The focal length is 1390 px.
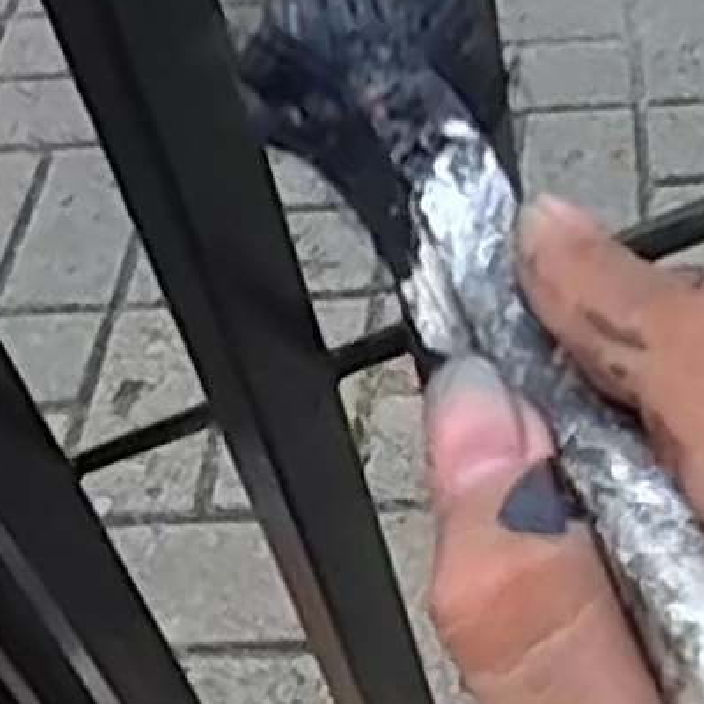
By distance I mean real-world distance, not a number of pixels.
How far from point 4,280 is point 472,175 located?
1047 mm

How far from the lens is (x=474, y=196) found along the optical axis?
18.9 centimetres

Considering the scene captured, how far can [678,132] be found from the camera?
3.788 ft

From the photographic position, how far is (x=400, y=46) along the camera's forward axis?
216 millimetres

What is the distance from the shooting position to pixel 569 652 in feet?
0.480

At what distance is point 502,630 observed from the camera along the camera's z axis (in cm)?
14.8

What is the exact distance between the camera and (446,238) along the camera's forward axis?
0.617 ft

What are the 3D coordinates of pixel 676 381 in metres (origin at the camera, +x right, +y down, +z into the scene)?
(0.035, 0.003, 0.147)

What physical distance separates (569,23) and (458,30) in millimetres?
1137

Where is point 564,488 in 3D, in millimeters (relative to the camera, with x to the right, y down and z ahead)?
(25, 16, 159)

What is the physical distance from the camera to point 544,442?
163mm

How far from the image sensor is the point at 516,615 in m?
0.148

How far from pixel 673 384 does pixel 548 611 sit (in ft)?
0.091

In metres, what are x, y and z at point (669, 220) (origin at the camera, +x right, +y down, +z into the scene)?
(0.069, -0.028, 0.295)

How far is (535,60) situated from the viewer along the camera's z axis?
1.300 meters
